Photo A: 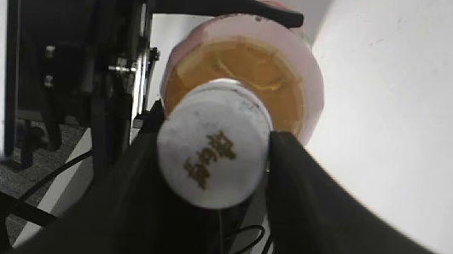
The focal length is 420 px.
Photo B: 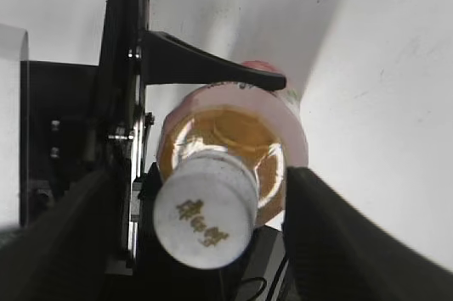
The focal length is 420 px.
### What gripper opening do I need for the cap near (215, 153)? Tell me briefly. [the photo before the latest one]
About 2.8 centimeters across.

